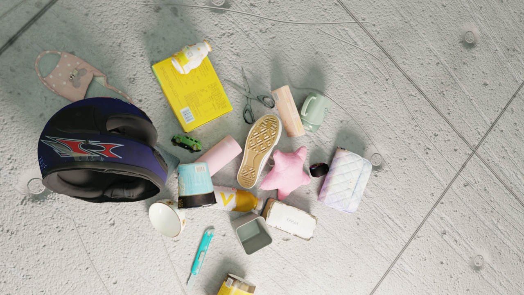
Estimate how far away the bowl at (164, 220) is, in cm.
106.9
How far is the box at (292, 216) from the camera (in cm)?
117.7
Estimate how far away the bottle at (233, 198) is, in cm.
112.2
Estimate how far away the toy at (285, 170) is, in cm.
114.6
